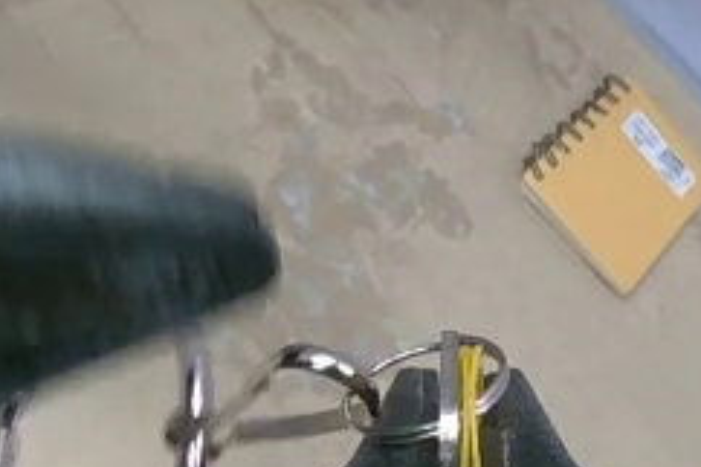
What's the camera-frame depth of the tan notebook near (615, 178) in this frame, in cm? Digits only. 59.5
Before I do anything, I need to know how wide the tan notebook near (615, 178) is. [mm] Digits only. 84
